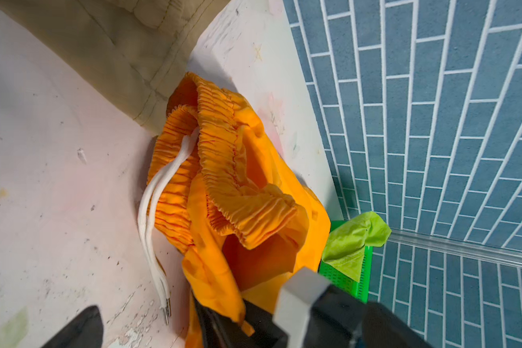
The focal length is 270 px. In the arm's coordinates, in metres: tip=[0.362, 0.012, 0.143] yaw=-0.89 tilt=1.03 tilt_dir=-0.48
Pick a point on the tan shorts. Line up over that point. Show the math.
Tan shorts: at (91, 5)
Where the gripper would land: (50, 233)
Offset right in the picture ≈ 0.023 m
Offset up in the picture ≈ 0.128 m
Picture right, in the arm's axes = (cos(yaw), sin(yaw)) = (cos(-0.89), sin(-0.89)) = (0.629, -0.777)
Picture up, in the arm's axes = (-sin(yaw), cos(yaw)) = (0.777, 0.629)
Move = offset right × picture right + offset up × picture up = 0.023 × (0.629, -0.777) + 0.128 × (0.777, 0.629) = (0.114, 0.063) m
New position = tip + move = (0.362, 0.012) + (0.114, 0.063) = (0.476, 0.075) m
Length of the move = √(0.114² + 0.063²) = 0.130 m
Lined up to begin with (within 0.02 m)? 0.130 ≥ 0.02, so no
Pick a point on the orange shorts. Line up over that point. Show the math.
Orange shorts: at (232, 190)
Where the gripper would land: (50, 233)
Offset right in the picture ≈ 0.078 m
Offset up in the picture ≈ 0.020 m
Picture right, in the arm's axes = (cos(yaw), sin(yaw)) = (cos(-0.89), sin(-0.89)) = (0.629, -0.777)
Picture up, in the arm's axes = (-sin(yaw), cos(yaw)) = (0.777, 0.629)
Move = offset right × picture right + offset up × picture up = 0.078 × (0.629, -0.777) + 0.020 × (0.777, 0.629) = (0.065, -0.048) m
New position = tip + move = (0.362, 0.012) + (0.065, -0.048) = (0.427, -0.036) m
Length of the move = √(0.065² + (-0.048)²) = 0.081 m
Lined up to begin with (within 0.02 m)? 0.081 ≥ 0.02, so no
